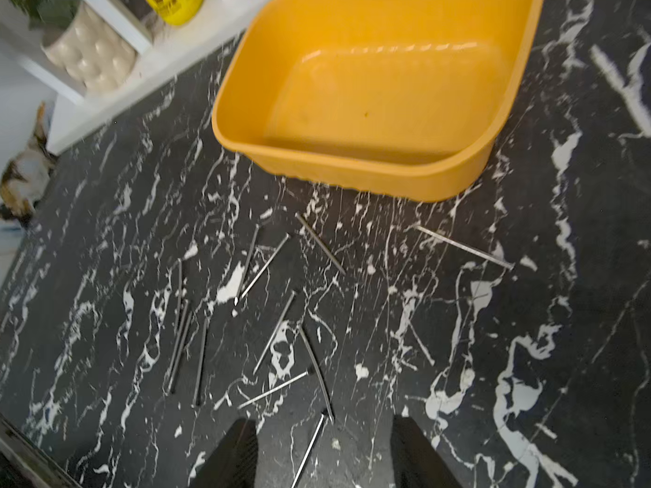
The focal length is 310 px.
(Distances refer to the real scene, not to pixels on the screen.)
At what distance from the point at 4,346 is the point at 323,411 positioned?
1.667ft

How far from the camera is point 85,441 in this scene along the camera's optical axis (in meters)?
0.326

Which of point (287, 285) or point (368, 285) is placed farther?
point (287, 285)

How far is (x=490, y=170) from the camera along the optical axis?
0.787ft

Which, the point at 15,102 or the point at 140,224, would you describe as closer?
the point at 140,224

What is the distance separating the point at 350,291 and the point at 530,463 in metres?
0.150

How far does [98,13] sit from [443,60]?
473 mm

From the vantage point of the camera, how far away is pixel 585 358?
18.3cm

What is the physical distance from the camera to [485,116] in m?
0.250

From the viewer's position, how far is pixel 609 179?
20.7 cm

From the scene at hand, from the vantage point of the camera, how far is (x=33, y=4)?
46.5cm

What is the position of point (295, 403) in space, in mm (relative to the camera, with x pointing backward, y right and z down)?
(-245, -24, 118)

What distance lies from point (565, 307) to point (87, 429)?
0.452 meters

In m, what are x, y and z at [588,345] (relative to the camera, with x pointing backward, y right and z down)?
(-0.184, 0.155, 0.056)

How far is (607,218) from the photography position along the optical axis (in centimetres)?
20.0

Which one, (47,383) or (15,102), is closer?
(47,383)

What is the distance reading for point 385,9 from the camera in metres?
0.283

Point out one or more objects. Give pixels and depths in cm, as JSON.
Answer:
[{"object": "single nail", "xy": [304, 460], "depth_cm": 22.9}]
